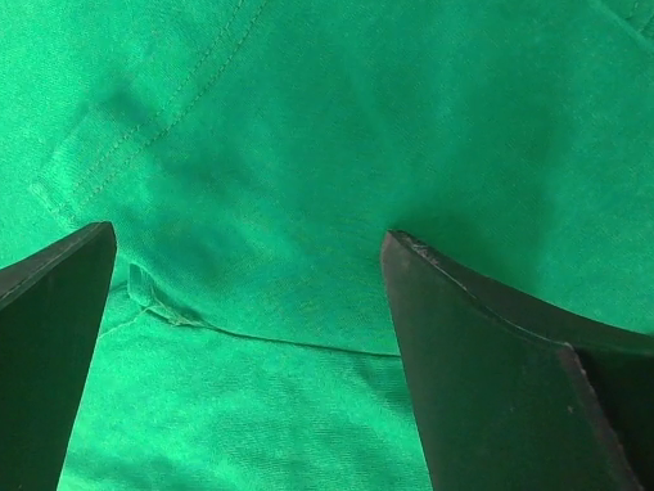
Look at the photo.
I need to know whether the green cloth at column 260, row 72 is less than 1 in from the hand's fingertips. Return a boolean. false
